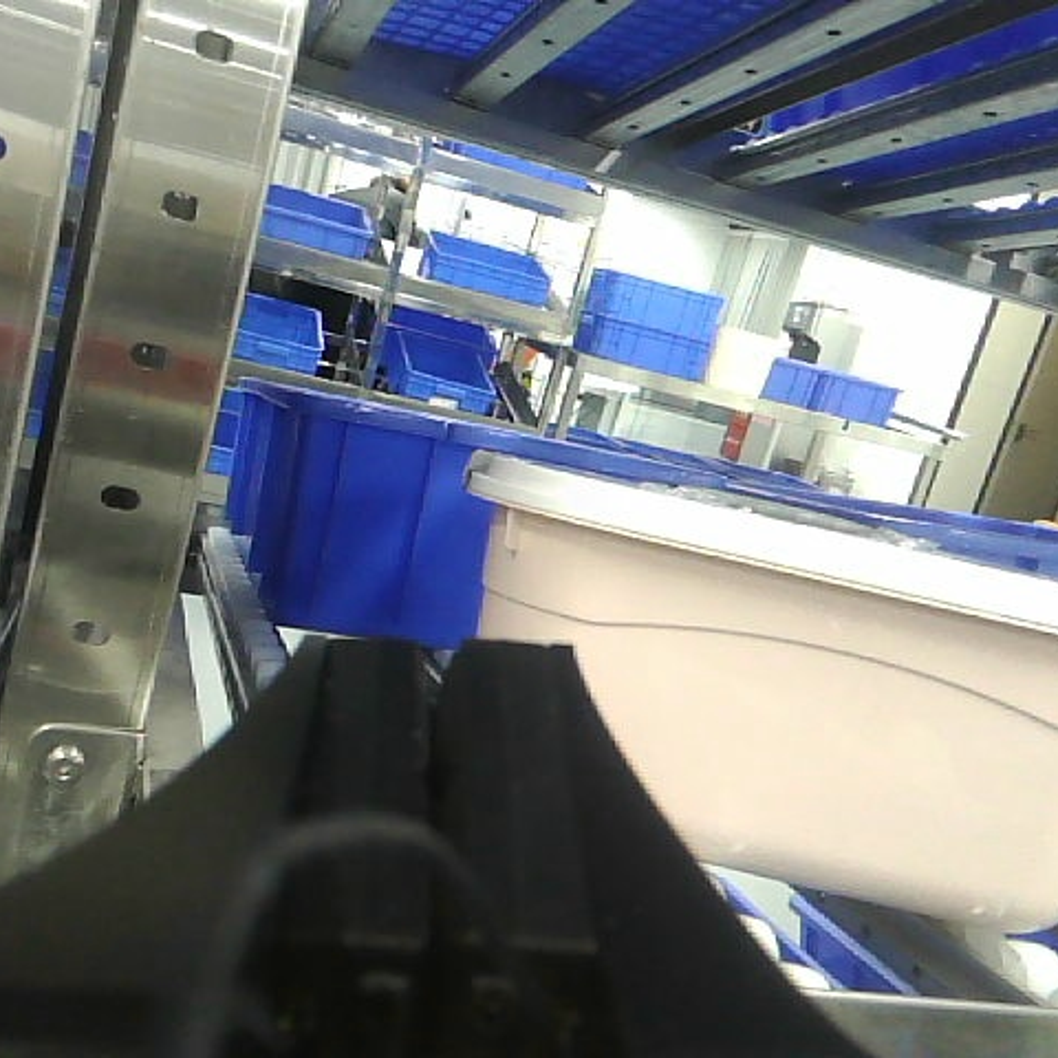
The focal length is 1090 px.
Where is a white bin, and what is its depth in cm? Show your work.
Position in the image: (814, 706)
Edges: (746, 869), (823, 529)
Span in pixels = sqrt((823 - 746)^2 + (869 - 529)^2) = 349 px
True span: about 15.3 cm
Depth = focal length * true span / span in pixels = 1090 * 15.3 / 349 = 47.8 cm
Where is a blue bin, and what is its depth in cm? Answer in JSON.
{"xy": [371, 516], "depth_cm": 79.3}
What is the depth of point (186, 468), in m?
0.373
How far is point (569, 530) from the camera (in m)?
0.460
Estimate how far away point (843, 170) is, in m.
1.064
